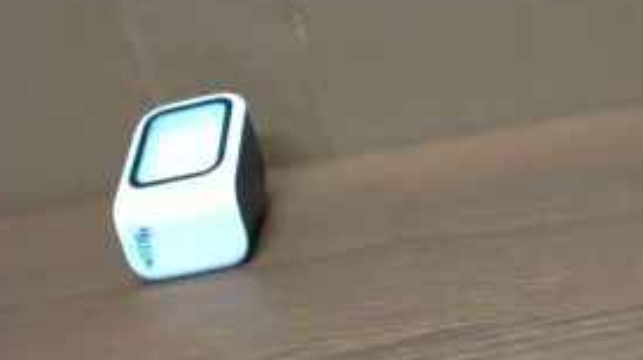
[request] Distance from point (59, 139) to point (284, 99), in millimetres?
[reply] 223 mm.
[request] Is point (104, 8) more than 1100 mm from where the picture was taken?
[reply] Nope.
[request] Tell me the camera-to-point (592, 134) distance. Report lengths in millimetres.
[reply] 565 mm.
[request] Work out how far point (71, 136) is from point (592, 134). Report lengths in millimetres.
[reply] 467 mm.
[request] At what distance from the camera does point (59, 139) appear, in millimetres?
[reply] 734 mm.
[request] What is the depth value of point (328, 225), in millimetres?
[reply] 561 mm.
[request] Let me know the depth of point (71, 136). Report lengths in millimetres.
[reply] 730 mm.
